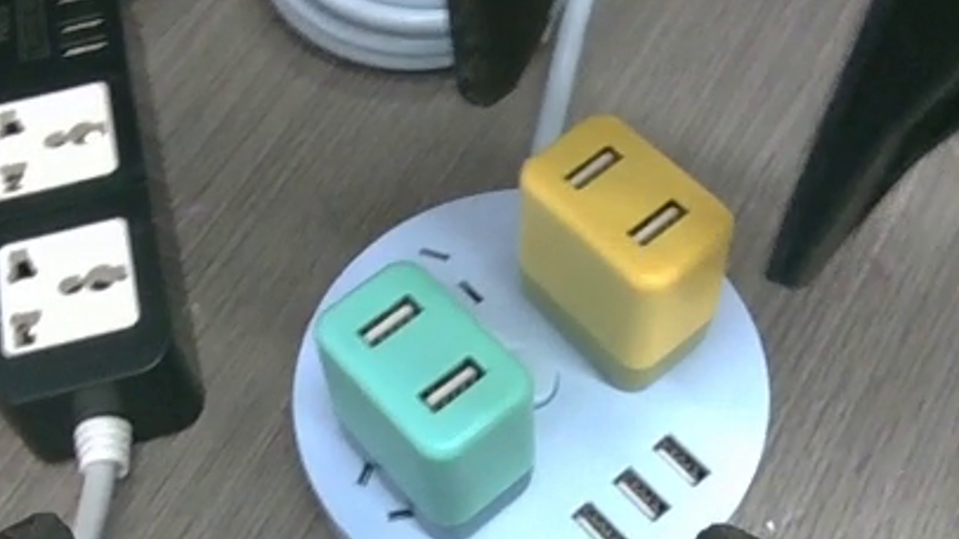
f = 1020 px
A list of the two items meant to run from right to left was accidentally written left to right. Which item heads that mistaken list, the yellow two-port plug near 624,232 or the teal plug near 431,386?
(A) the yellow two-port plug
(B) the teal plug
B
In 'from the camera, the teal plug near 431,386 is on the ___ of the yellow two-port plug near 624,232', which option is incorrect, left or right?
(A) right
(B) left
A
